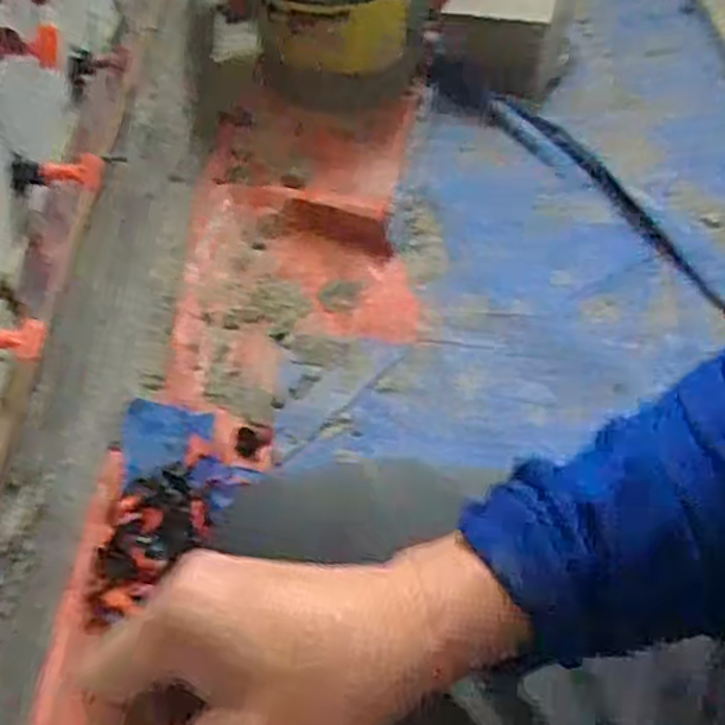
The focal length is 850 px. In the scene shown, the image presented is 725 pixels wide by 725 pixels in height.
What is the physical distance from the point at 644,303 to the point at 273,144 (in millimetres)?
598

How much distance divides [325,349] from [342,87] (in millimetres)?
523

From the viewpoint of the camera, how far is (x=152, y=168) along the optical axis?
1.045 m

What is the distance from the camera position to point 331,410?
3.140 feet

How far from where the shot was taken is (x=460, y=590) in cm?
30.2

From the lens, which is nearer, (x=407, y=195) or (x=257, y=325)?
(x=257, y=325)

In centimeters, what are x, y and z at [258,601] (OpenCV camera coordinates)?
(-3.6, 8.1, 29.2)

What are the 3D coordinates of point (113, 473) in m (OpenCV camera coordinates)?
(-0.259, 0.114, 0.869)

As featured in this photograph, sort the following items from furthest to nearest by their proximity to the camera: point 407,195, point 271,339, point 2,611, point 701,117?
point 701,117, point 407,195, point 271,339, point 2,611

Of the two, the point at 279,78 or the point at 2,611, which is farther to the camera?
the point at 279,78

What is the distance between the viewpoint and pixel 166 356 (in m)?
0.994

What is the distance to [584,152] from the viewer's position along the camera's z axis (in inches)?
49.39

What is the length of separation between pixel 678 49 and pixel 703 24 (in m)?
0.092

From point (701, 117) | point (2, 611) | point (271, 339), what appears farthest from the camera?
point (701, 117)

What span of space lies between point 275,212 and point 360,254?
5.14 inches

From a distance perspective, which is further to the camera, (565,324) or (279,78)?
(279,78)

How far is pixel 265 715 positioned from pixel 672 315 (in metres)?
0.887

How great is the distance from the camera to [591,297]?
1078 millimetres

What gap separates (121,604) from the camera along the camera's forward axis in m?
0.781

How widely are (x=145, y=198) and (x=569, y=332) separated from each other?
1.802 ft

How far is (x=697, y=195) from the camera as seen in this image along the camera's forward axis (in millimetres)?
1208

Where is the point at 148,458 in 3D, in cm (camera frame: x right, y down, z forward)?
(-22.7, 10.0, 88.8)

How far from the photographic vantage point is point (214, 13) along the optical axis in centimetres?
137.6
